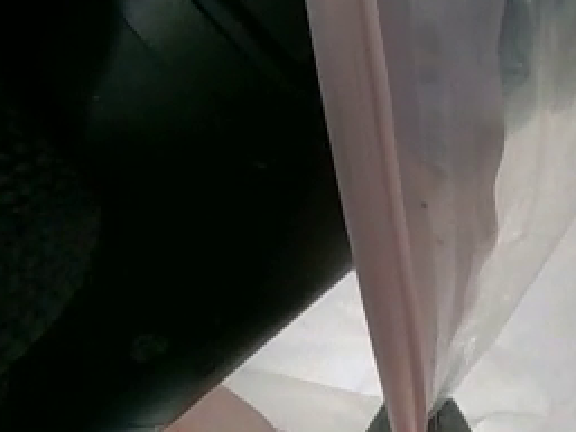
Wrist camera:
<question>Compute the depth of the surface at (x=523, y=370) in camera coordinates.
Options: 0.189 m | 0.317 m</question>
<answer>0.317 m</answer>
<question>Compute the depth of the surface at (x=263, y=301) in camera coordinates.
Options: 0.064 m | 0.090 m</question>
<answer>0.090 m</answer>
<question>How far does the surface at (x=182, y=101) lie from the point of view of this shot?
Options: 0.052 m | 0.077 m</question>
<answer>0.077 m</answer>
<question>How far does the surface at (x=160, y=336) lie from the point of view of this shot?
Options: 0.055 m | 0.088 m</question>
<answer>0.088 m</answer>
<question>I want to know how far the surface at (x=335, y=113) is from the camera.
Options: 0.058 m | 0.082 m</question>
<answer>0.082 m</answer>
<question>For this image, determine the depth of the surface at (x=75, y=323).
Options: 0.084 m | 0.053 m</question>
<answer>0.084 m</answer>
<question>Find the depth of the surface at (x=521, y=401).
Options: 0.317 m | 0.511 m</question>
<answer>0.317 m</answer>
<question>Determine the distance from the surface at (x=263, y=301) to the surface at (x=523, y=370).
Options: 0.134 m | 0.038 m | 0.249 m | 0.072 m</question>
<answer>0.249 m</answer>
